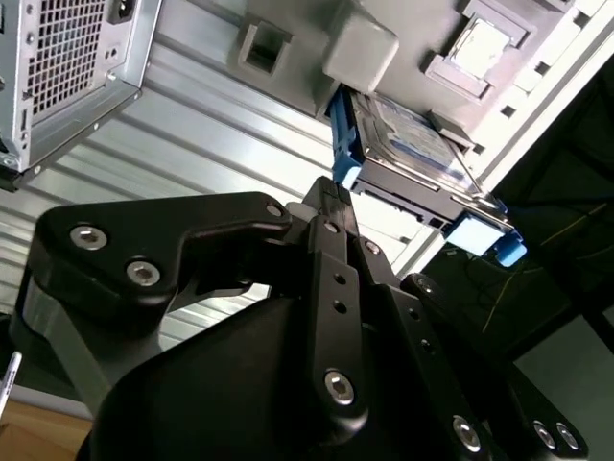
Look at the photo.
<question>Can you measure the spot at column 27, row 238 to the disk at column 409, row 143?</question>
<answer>42.7 centimetres.</answer>
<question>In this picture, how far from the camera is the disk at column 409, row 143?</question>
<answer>24.0 centimetres.</answer>
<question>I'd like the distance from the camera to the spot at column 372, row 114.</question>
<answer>25.3 centimetres.</answer>
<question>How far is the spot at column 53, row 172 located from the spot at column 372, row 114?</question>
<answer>32.1 centimetres.</answer>
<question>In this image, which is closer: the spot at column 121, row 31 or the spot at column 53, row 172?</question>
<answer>The spot at column 121, row 31.</answer>
